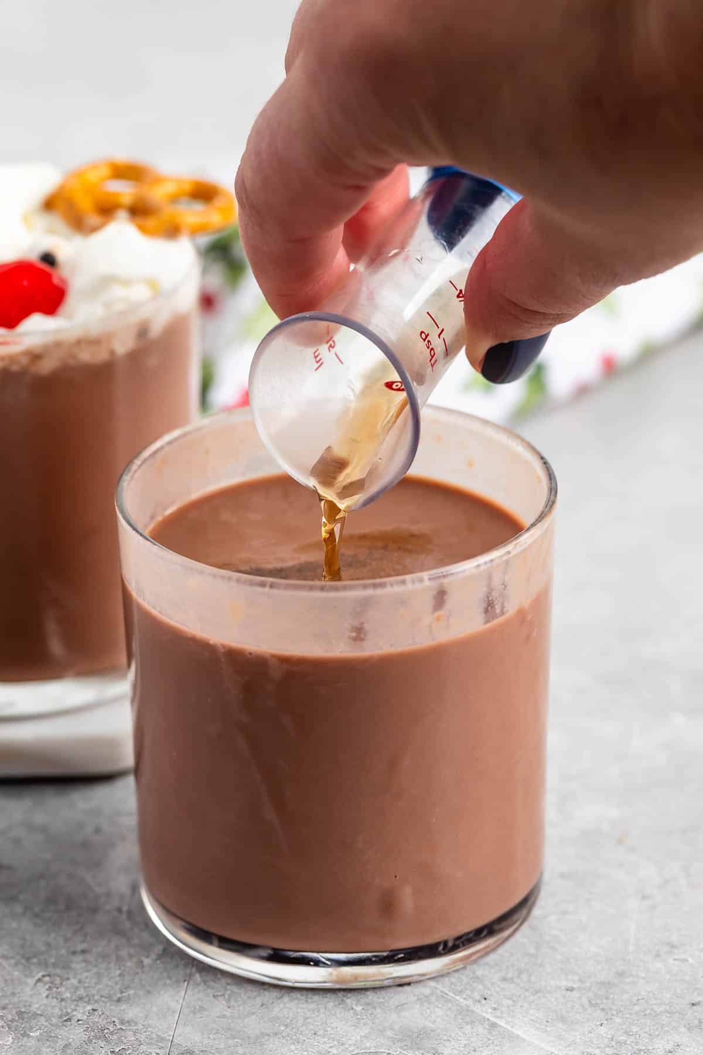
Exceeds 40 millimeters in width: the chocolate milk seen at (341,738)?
Yes
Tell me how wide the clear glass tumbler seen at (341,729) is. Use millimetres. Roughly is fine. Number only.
79
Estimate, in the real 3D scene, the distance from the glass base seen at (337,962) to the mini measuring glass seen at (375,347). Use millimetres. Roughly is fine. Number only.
122
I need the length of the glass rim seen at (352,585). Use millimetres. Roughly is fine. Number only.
80
